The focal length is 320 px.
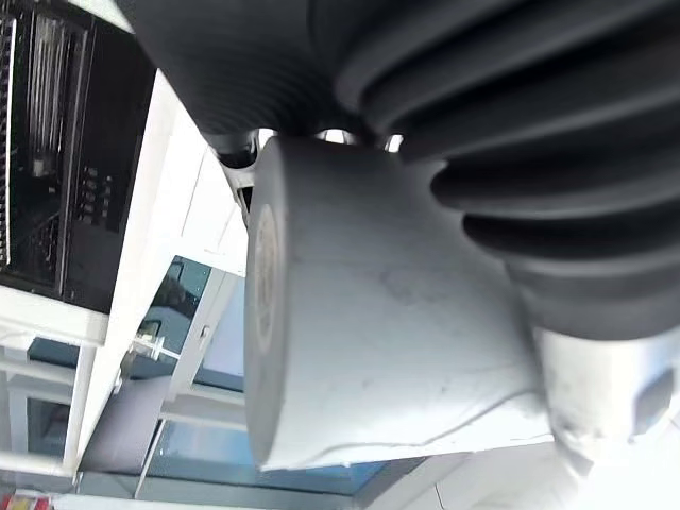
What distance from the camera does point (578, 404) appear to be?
0.220 ft

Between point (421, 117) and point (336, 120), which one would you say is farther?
point (336, 120)

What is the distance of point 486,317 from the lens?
0.244 feet

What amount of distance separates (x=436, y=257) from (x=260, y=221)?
0.047m

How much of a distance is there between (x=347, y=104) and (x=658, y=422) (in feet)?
0.305

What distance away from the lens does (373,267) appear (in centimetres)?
7.2

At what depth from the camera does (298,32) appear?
0.202 ft

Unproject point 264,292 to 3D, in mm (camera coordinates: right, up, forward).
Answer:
(-21, -8, 80)

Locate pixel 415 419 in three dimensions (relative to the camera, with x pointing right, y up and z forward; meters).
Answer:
(0.015, -0.035, 0.071)

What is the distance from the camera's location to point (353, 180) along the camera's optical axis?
76 millimetres

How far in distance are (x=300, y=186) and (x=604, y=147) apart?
0.054 m

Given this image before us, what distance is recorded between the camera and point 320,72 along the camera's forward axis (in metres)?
0.070

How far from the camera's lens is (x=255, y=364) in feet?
0.277

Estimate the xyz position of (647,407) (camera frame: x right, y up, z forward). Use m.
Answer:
(0.059, -0.029, 0.063)

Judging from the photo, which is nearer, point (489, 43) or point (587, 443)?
point (489, 43)

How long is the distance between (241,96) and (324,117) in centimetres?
2.0

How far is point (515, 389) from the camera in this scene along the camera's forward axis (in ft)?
0.247

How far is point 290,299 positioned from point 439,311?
0.108 ft

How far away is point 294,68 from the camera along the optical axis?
70 mm
